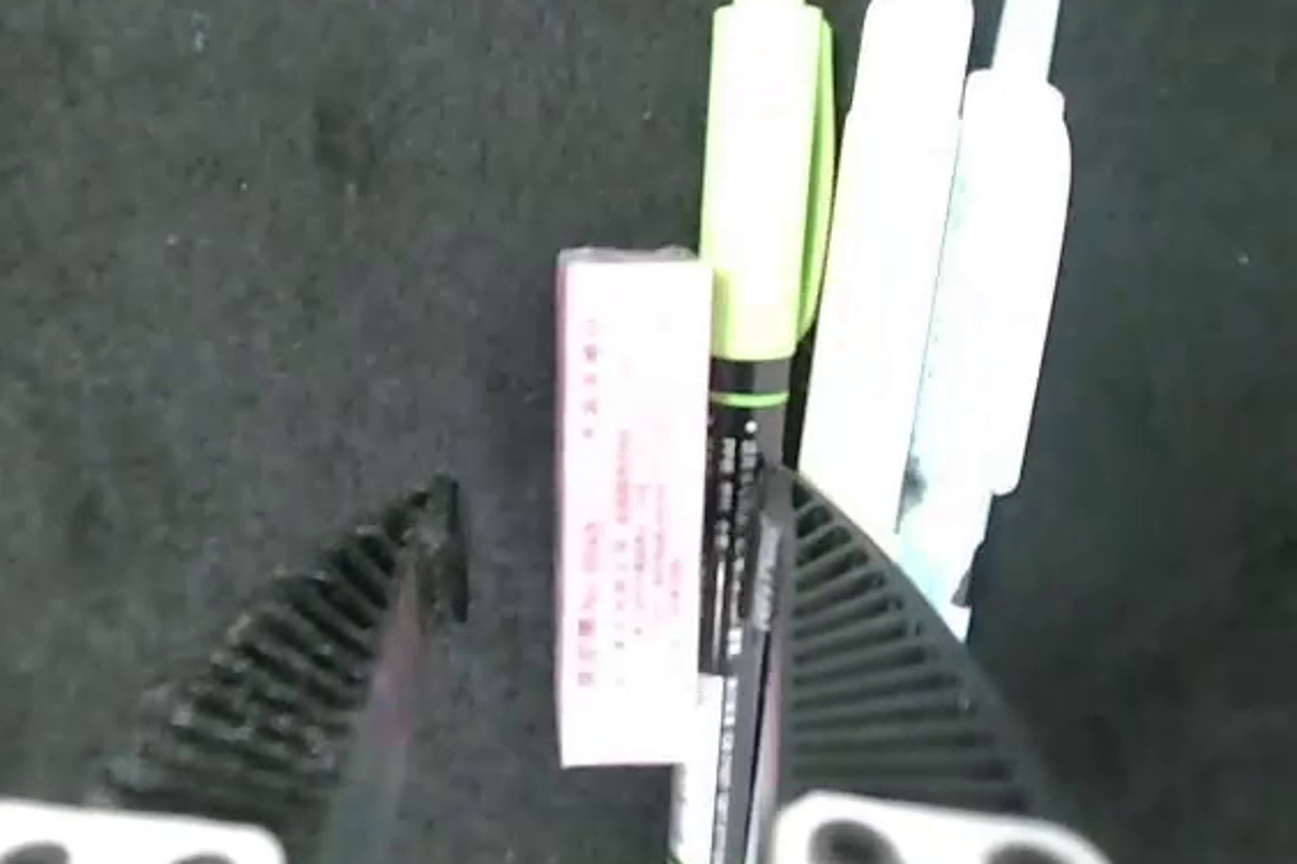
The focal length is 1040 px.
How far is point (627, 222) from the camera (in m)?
0.122
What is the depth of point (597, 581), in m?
0.119
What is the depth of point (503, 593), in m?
0.134
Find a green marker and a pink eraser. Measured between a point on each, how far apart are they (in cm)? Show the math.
Green marker: pixel (772, 33), depth ~ 10.9 cm
Pink eraser: pixel (634, 307), depth ~ 11.1 cm
Gap across the image ~ 3.2 cm
Depth gap = 11.1 - 10.9 = 0.2 cm
Total distance = sqrt(gap across the image**2 + depth gap**2) = sqrt(3.2**2 + 0.2**2) = 3.2 cm
